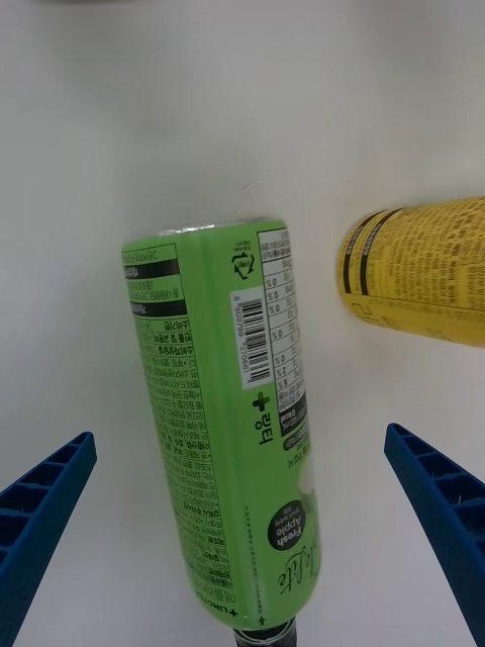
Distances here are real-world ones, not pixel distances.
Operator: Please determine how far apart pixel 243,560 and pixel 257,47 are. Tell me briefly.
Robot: Around 22.0 centimetres, point to point.
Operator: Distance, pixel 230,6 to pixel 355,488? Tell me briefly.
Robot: About 26.7 centimetres apart.
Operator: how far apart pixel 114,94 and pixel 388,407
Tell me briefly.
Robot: Somewhere around 22.4 centimetres.
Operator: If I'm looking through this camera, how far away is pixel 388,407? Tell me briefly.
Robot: It's roughly 24.9 centimetres from the lens.
